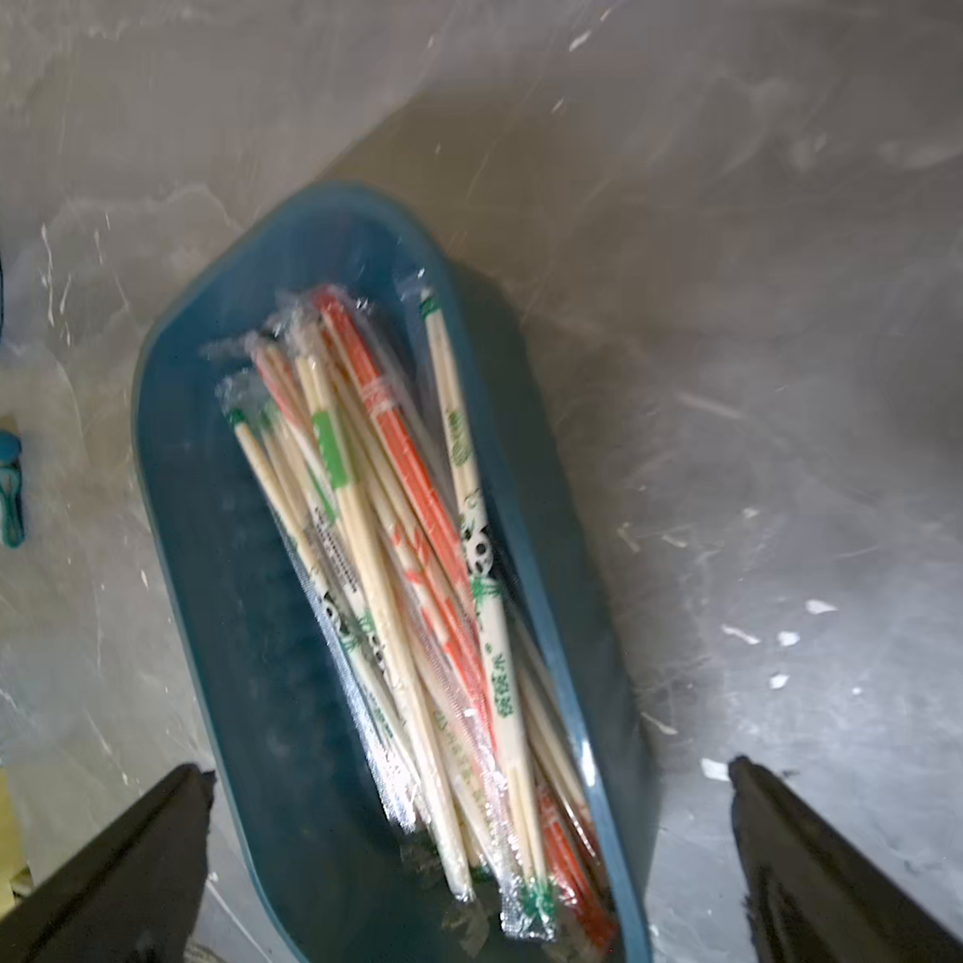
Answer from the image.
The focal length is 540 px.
> Find the left/right offset of the shallow teal-blue plastic storage box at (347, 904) relative to the tips of the gripper. Use cm. Answer in JSON. Use signs: + is right.
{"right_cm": -4.2}
